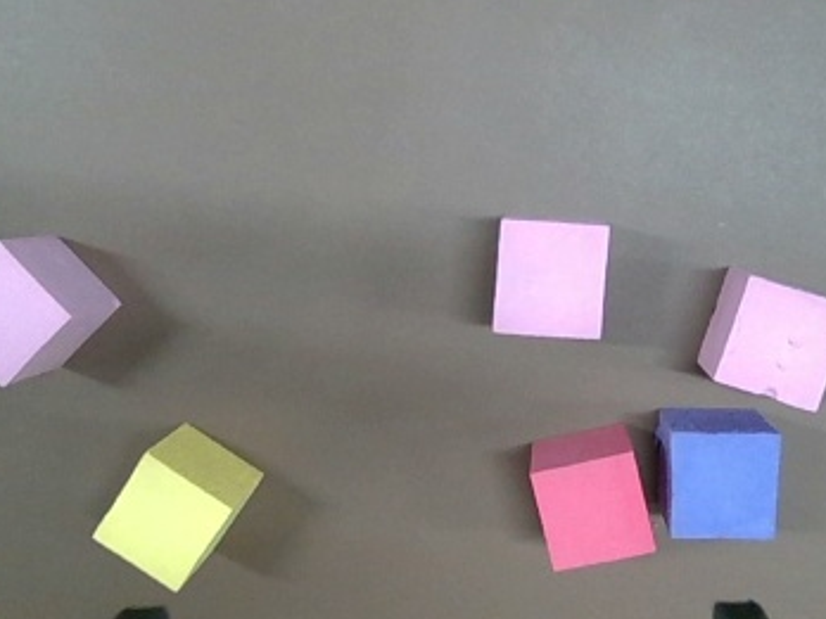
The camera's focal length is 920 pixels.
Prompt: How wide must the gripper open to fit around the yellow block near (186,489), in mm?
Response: About 62 mm.

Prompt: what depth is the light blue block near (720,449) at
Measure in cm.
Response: About 50.6 cm.

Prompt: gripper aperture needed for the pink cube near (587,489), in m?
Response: About 0.058 m.

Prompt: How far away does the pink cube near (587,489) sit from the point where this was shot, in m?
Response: About 0.511 m.

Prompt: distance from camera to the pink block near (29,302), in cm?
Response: About 50.6 cm.

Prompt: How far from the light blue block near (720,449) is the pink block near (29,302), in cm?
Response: About 39.0 cm.

